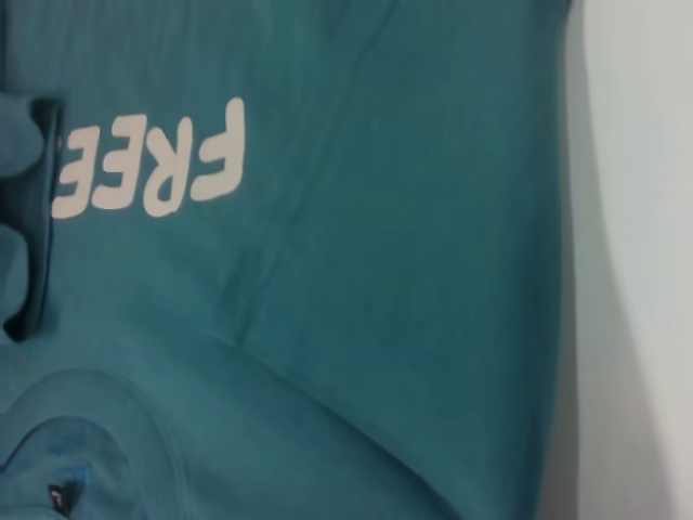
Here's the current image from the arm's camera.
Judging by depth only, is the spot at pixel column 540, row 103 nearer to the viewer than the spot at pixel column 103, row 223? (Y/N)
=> Y
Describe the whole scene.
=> A teal garment with pale printed lettering fills most of the view, with some creases running across it. A plain white surface shows along the right side. Dark and bluish parts that may belong to the gripper are at the left edge, and a rounded band of fabric like a neckline is at the lower left.
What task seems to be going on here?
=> The robot seems to be handling a piece of clothing, perhaps to fold it or flatten it out.
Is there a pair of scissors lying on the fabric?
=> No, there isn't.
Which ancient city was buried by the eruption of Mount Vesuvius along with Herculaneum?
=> Pompeii
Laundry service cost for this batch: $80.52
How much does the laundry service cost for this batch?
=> $80.52
